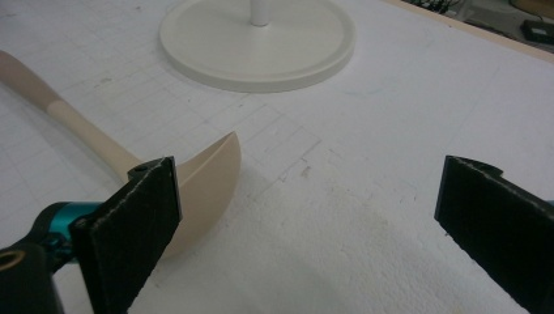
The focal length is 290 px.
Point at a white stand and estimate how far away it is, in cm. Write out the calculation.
Position in the image: (243, 52)
Edges: (163, 46), (353, 46)
Apparent size = 353 - 163 = 190 px
True size ~ 18.3 cm
Distance = focal length * true size / apparent size = 290 * 18.3 / 190 = 27.9 cm
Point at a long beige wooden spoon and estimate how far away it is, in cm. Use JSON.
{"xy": [208, 173], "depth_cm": 12.4}
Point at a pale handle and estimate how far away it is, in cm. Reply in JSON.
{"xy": [17, 76], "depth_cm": 23.2}
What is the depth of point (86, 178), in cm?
18.7
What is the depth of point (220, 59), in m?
0.259
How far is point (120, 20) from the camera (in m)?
0.327
